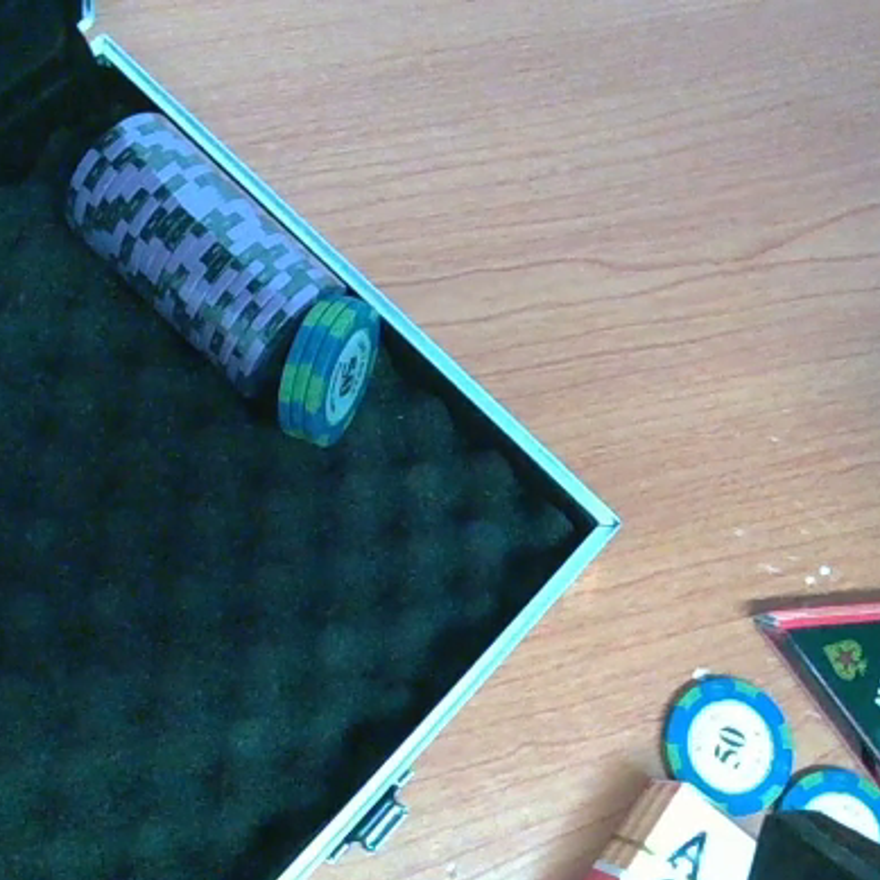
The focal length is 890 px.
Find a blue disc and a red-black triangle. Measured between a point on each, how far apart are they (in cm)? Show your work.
Blue disc: pixel (727, 734), depth: about 26.0 cm
Red-black triangle: pixel (874, 661), depth: about 27.0 cm
Offset in the image plane: about 5.4 cm
Depth offset = 27.0 - 26.0 = 1.0 cm
Total distance = sqrt(offset in the image plane^2 + depth offset^2) = sqrt(5.4^2 + 1.0^2) = 5.5 cm
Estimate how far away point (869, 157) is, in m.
0.31
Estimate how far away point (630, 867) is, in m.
0.23
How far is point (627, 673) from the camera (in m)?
0.26
